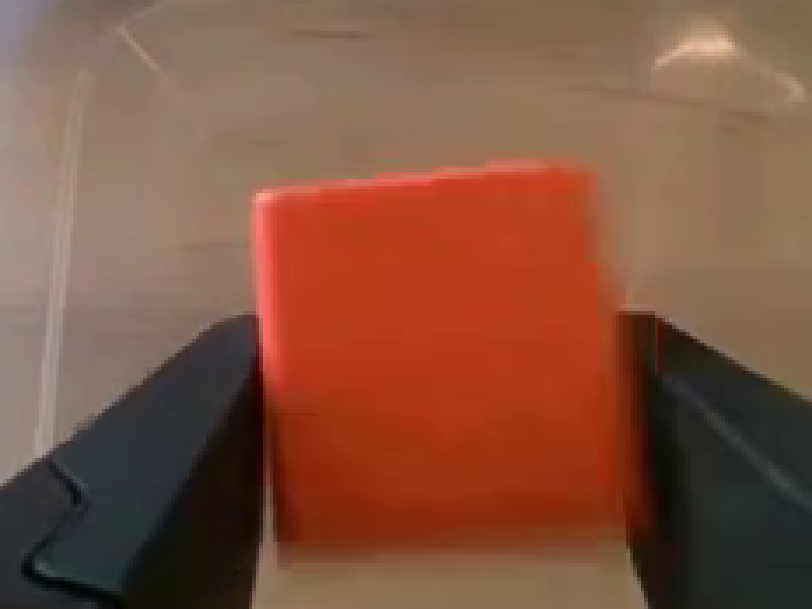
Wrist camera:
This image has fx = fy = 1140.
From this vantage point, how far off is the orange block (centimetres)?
roughly 9.5 centimeters

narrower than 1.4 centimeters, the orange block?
no

